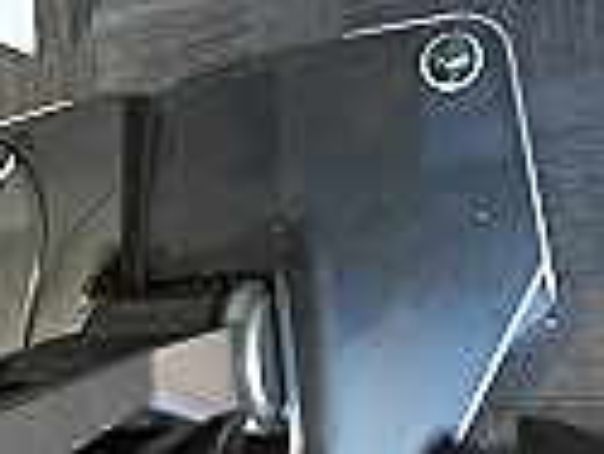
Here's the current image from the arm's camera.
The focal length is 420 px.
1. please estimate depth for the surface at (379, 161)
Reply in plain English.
The surface at (379, 161) is at a depth of 40.2 cm.
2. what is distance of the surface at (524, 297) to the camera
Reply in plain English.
The surface at (524, 297) lies at roughly 34.7 cm from the camera.
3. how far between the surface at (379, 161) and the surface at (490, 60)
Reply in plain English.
Between the surface at (379, 161) and the surface at (490, 60), the distance is 13.6 cm.
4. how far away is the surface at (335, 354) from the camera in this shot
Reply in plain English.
The distance from the camera to the surface at (335, 354) comes out to 38.2 cm.
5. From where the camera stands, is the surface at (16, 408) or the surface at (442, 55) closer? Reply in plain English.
When the surface at (16, 408) and the surface at (442, 55) are compared by distance to the camera, the closer is the surface at (16, 408).
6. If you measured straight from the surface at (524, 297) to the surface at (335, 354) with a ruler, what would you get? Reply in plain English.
Measured point to point, the surface at (524, 297) and the surface at (335, 354) are 16.9 cm apart.
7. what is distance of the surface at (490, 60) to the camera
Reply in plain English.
Looking through the camera, the surface at (490, 60) is about 38.3 cm away.
